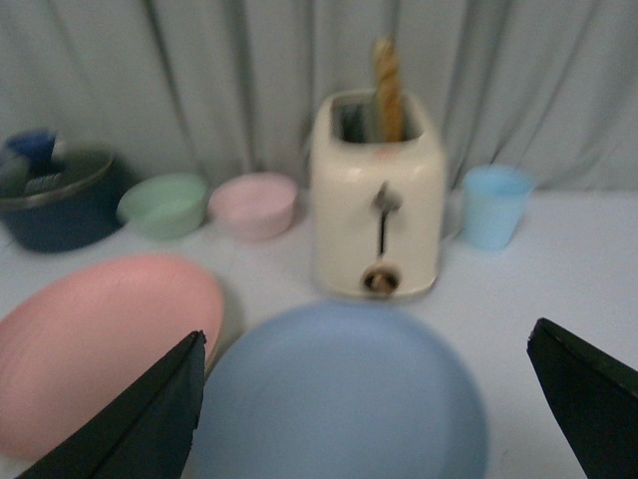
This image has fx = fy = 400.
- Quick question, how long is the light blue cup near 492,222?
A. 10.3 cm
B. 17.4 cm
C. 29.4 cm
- A. 10.3 cm
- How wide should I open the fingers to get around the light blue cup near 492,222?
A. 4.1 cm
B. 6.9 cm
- B. 6.9 cm
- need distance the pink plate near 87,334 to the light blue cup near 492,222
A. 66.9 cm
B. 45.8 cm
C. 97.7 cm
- B. 45.8 cm
